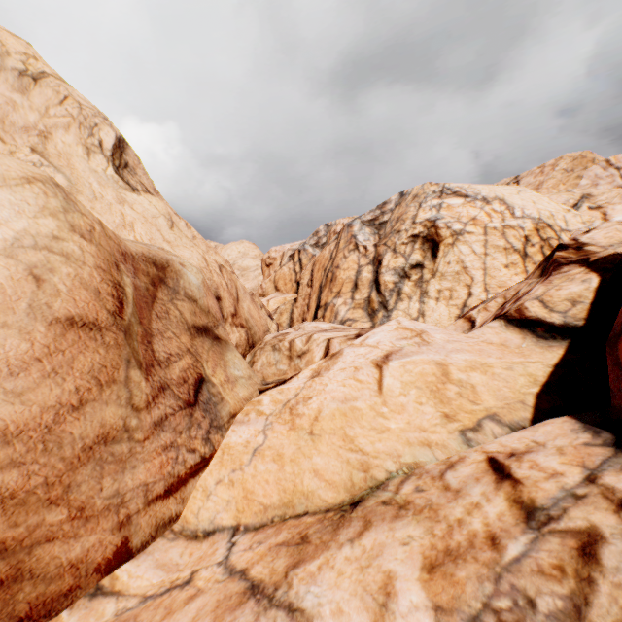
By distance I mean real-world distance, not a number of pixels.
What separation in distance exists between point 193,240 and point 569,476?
14.8 m

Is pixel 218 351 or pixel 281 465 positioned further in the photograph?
pixel 218 351

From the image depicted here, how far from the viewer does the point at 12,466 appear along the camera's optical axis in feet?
13.6

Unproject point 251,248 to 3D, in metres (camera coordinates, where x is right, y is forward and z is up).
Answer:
(-11.32, 58.88, 11.87)

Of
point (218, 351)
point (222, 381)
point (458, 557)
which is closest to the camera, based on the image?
point (458, 557)

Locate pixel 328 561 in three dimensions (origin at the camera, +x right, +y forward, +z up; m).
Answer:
(0.24, 4.21, -3.39)

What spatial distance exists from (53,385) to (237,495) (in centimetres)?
394

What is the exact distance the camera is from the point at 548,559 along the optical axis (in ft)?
9.56

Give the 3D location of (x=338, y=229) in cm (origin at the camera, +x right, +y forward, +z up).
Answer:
(302, 3388, 884)

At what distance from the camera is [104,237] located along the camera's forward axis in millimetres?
6078

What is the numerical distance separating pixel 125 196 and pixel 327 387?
1057 centimetres

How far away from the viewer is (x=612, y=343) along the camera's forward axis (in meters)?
4.57

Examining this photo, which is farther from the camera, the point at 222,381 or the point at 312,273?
the point at 312,273

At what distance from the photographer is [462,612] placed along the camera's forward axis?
2.97 m

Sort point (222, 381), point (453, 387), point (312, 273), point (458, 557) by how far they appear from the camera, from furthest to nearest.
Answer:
point (312, 273)
point (222, 381)
point (453, 387)
point (458, 557)

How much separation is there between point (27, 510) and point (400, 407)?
633 centimetres

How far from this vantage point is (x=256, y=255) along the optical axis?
57.6 meters

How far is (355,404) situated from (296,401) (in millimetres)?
1507

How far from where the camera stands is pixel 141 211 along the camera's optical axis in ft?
39.2

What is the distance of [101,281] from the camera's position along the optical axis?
5.47 metres

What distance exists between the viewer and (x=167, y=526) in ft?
20.3

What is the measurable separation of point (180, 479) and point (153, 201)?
11.4 m

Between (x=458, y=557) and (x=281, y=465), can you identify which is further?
(x=281, y=465)
